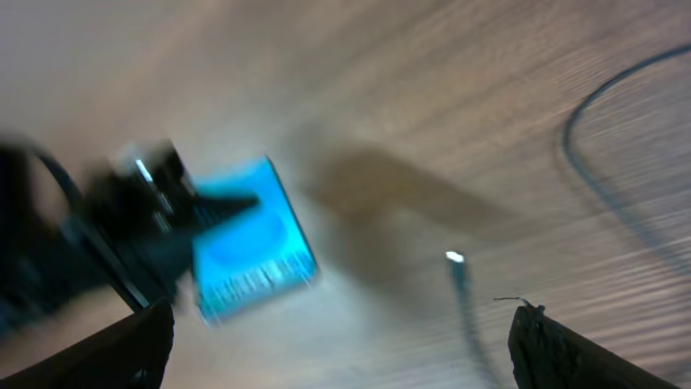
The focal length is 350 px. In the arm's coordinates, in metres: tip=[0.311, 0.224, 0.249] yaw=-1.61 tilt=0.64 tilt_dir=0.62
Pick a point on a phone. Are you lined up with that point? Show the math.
Phone: pixel (255, 260)
Going straight down, the gripper lands at: (457, 247)
Gap right in the picture: about -0.094 m
Gap up in the picture: about 0.002 m
Picture right, in the arm's axes = (cos(yaw), sin(yaw)) = (cos(-1.61), sin(-1.61)) = (-0.039, -0.999)
Picture up, in the arm's axes = (-sin(yaw), cos(yaw)) = (0.999, -0.039)
Move = gap right * picture right + gap up * picture up = -0.094 * (-0.039, -0.999) + 0.002 * (0.999, -0.039) = (0.006, 0.094) m
New position = tip + move = (0.311, 0.224) + (0.006, 0.094) = (0.317, 0.318) m
Distance to move = sqrt(0.006^2 + 0.094^2) = 0.094 m
Lined up (within 0.02 m)? 0.094 >= 0.02, so no
